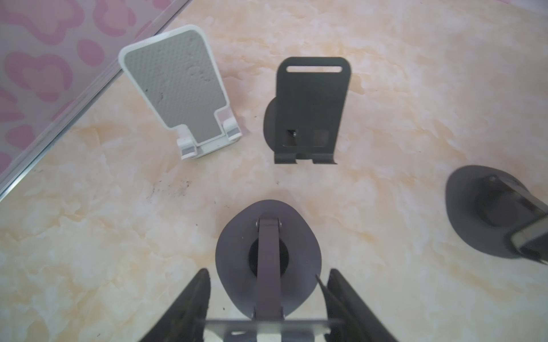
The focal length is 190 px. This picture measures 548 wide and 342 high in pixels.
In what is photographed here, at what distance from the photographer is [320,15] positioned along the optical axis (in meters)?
0.27

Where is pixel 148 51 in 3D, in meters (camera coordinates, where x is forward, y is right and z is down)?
(0.138, -0.085, -0.081)

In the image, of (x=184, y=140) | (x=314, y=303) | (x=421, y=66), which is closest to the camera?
(x=314, y=303)

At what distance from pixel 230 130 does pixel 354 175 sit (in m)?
0.14

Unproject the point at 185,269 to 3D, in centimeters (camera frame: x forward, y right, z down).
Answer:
(18.4, -7.8, 8.9)

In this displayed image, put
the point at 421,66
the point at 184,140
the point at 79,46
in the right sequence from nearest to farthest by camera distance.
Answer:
the point at 184,140 → the point at 421,66 → the point at 79,46

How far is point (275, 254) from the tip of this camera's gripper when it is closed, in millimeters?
26

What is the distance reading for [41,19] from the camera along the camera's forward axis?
23.7 centimetres

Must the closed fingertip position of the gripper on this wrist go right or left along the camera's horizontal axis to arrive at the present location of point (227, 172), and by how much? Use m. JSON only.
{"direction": "left", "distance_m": 0.043}

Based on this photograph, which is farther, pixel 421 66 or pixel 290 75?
pixel 421 66

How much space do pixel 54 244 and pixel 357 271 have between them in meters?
0.30

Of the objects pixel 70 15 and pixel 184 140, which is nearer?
pixel 184 140

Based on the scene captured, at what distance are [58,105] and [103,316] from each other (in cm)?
29.6

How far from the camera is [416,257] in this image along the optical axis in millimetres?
179

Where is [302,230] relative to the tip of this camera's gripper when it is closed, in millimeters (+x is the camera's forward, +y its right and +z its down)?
(69, 31, -3)

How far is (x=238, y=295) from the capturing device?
143 millimetres

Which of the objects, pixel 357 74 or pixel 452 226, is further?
pixel 357 74

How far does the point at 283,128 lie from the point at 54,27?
0.33m

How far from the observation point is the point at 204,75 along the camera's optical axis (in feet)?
0.53

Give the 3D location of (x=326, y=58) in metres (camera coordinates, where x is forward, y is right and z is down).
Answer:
(0.144, 0.045, -0.079)

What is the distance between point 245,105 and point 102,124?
17.6cm

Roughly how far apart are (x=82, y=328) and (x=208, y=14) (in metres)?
0.38

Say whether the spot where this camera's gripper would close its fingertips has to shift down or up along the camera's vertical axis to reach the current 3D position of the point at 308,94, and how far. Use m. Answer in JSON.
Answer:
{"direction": "up", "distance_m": 0.110}

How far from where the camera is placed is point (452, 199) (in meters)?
0.19

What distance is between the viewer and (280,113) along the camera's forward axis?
16.6cm

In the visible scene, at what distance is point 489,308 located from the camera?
16.5 cm

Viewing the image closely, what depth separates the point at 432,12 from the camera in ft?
0.87
